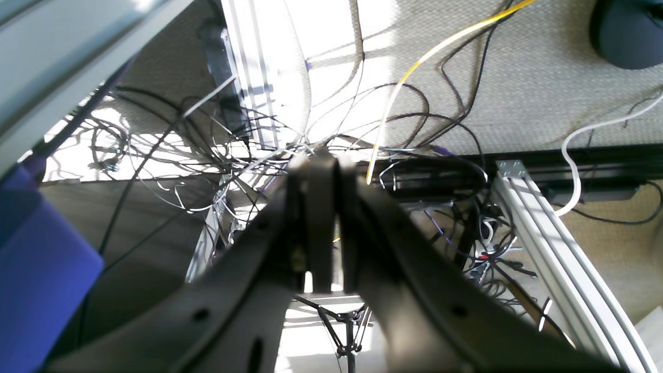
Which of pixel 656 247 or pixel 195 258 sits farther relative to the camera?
pixel 656 247

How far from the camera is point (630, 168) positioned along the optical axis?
2.534 ft

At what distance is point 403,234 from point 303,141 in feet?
2.297

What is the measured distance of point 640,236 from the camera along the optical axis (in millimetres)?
1015

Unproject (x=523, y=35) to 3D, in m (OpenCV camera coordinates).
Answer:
(0.353, -0.277, 0.608)

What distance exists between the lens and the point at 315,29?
1.978 feet

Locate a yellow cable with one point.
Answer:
(458,35)

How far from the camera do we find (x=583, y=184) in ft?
2.631

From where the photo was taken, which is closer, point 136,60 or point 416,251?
point 416,251

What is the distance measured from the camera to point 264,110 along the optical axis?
0.661 metres

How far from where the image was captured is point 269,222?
87mm

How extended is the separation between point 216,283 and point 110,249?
790 millimetres

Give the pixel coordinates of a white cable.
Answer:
[612,121]

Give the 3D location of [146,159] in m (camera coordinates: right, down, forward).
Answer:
(-0.445, -0.065, 0.797)

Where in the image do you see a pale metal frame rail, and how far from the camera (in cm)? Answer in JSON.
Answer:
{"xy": [541, 230], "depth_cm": 60.9}

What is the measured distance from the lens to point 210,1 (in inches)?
21.95

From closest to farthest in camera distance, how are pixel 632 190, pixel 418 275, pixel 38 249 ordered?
1. pixel 418 275
2. pixel 38 249
3. pixel 632 190

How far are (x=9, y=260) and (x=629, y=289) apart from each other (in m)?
1.718

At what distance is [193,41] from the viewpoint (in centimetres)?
61.5

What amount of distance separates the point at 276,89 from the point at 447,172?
433 millimetres
